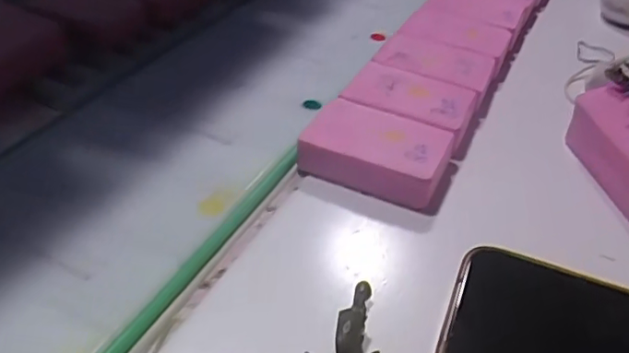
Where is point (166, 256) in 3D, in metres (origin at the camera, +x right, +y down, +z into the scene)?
(-0.059, 0.032, 0.234)

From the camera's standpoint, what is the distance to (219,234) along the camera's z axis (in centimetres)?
24.5

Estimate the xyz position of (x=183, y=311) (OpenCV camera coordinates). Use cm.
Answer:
(-5.0, 5.1, 22.5)

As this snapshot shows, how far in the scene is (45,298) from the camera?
0.216 meters

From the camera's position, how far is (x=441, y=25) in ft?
1.221

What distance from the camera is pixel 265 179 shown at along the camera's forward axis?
0.271 m

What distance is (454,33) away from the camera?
1.183 ft

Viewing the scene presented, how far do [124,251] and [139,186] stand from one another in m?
0.039

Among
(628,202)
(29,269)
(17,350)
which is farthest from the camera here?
(628,202)

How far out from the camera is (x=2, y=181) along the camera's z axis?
0.870 feet

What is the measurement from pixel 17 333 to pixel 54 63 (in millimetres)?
188

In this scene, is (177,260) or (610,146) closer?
(177,260)

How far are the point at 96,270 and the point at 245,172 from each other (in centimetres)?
7.8

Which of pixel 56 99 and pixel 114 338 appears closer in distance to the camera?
pixel 114 338

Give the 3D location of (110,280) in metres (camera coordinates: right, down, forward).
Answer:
(-0.077, 0.039, 0.223)

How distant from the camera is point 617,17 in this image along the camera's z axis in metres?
0.416

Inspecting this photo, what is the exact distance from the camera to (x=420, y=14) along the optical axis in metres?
0.386

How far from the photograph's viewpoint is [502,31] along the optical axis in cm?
37.0

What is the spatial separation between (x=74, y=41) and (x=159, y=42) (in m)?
0.051

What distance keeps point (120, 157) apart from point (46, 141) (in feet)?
0.140

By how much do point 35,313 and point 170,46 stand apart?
0.689 ft

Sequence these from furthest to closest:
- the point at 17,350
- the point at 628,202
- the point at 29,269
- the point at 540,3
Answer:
the point at 540,3, the point at 628,202, the point at 29,269, the point at 17,350
